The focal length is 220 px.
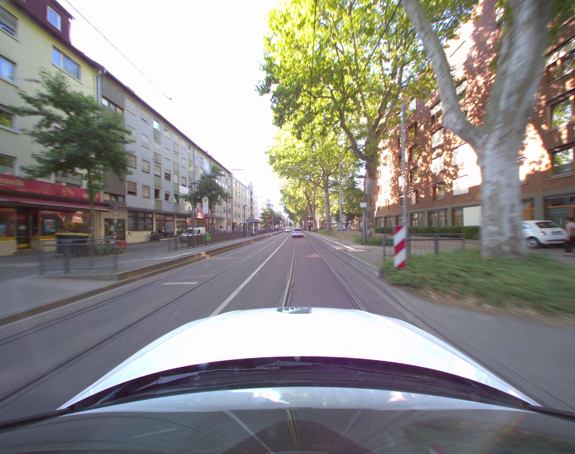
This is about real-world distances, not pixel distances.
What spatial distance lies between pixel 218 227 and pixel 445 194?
1695 inches

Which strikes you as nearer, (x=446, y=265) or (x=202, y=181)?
(x=446, y=265)

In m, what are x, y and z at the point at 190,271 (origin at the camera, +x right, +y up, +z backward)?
(-3.72, -1.63, -7.88)

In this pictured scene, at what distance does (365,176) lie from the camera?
16255 millimetres

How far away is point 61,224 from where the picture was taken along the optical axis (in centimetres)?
1533

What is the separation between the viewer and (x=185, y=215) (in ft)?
96.9

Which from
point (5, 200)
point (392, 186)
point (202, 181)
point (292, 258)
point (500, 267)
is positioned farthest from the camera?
point (392, 186)

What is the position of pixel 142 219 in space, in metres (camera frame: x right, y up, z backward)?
(-17.38, 0.67, -25.01)

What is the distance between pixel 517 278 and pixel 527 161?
17697 millimetres

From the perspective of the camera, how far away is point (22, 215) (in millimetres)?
13525

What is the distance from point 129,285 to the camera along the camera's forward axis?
228 inches

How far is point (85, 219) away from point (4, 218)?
395cm

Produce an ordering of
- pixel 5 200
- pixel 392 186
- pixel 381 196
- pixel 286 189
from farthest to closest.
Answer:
pixel 286 189, pixel 381 196, pixel 392 186, pixel 5 200

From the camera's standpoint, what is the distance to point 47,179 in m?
12.3

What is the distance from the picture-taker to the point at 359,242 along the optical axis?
14.5 m

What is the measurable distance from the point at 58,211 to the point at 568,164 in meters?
33.5

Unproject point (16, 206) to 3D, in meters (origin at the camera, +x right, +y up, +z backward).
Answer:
(-16.29, 1.14, -12.75)

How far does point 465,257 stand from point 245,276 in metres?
6.08

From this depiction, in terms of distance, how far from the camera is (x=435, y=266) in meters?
4.96

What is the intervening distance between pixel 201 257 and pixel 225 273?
3.99 m

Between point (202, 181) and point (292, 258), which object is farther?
point (202, 181)

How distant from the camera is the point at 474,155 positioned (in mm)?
6117

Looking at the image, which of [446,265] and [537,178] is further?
[537,178]
